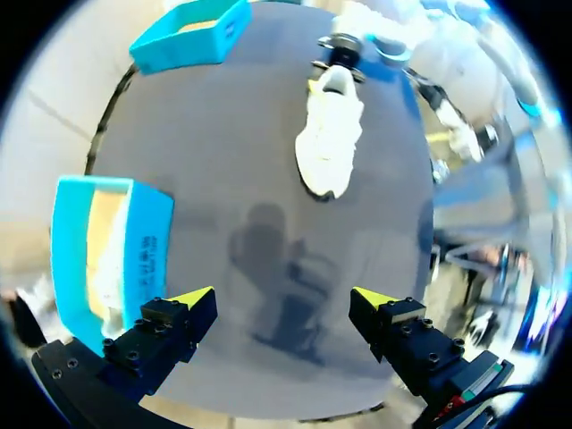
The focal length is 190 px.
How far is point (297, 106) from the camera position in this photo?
1.273 ft

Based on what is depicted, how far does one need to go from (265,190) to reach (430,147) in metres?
1.91

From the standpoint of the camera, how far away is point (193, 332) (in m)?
0.07

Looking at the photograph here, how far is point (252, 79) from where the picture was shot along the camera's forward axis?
384 millimetres

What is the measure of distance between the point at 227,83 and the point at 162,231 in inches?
15.18

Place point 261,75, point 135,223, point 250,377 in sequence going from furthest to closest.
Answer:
point 261,75 → point 250,377 → point 135,223

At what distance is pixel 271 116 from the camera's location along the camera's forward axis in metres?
0.38

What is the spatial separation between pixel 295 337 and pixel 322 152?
1.210 ft

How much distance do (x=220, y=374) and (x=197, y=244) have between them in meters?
0.32

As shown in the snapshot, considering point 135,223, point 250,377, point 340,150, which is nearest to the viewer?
point 135,223

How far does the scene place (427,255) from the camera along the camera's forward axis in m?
0.39

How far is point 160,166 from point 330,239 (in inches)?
15.69

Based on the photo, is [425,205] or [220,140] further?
[425,205]

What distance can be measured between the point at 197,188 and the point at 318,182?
0.23 m

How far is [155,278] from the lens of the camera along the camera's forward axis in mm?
281

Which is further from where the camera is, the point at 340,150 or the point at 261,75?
the point at 261,75

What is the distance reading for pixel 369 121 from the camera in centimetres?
40.7

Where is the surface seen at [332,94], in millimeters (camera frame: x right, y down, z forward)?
(91, -234, 291)

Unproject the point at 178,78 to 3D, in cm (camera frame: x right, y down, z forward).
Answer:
(-30.4, -40.4, 36.4)

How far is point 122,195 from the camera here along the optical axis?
1.034 feet

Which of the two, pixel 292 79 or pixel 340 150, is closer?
pixel 340 150

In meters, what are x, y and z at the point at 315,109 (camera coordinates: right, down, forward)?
(0.058, -0.207, 0.312)

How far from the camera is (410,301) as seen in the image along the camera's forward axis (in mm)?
65
